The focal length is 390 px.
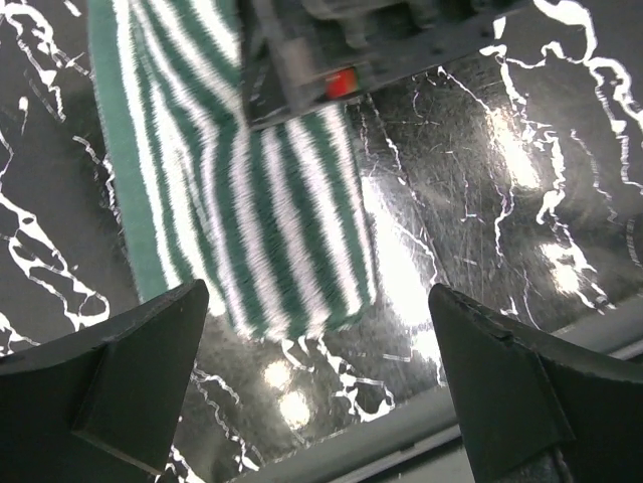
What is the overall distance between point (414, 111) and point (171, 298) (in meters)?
0.17

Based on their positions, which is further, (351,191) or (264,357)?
(264,357)

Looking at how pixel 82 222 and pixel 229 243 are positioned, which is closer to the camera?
pixel 229 243

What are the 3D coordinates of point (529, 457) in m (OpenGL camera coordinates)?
(0.043, -0.044, -0.080)

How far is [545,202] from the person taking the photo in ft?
0.76

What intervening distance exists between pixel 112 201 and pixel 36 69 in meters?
0.08

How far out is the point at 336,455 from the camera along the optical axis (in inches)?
9.80

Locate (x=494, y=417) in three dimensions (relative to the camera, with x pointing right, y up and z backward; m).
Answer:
(0.043, -0.043, -0.096)

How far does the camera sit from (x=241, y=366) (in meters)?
0.24

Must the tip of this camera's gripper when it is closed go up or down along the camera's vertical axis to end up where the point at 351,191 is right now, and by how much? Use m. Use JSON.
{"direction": "up", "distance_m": 0.041}

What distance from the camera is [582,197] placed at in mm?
232

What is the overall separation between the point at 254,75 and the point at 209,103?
3.4cm

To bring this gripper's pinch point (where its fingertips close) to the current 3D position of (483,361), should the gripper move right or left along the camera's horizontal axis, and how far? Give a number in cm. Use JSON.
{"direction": "right", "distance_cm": 4.4}

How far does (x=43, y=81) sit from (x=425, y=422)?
0.30 meters

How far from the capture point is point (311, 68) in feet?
0.30

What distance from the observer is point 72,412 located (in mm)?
71

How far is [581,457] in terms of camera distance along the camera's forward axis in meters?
0.07

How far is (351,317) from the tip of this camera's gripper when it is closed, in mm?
24

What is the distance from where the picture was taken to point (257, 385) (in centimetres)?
24.0

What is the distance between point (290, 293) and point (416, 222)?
10.2cm

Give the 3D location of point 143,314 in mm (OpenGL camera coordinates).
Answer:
(-49, -19, -105)

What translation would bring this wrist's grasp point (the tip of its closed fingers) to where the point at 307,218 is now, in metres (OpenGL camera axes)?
(-0.004, 0.030, -0.012)

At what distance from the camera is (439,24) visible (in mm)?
98

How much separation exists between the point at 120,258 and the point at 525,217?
242mm
